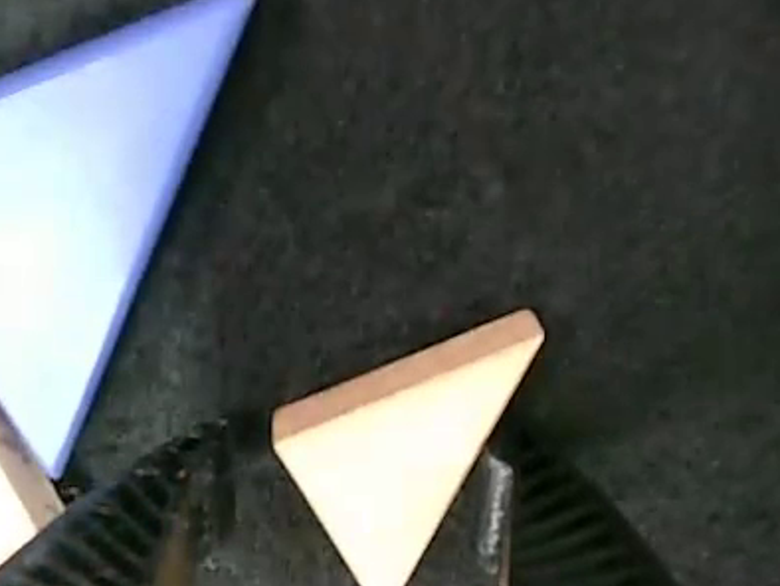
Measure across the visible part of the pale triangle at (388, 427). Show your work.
True span ≈ 2.2 cm
Edge pixels: (325, 391), (468, 472)
Apparent span = √((468 - 325)² + (472 - 391)²) = 164 px
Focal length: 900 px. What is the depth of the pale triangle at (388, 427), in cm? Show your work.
Distance = focal length · true span / apparent span = 900 · 2.2 / 164 = 12.1 cm
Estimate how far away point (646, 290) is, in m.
0.110
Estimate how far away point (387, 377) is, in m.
0.115
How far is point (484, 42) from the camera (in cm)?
9.6
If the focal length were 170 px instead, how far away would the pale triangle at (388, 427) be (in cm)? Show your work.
Distance = focal length · true span / apparent span = 170 · 2.2 / 164 = 2.3 cm
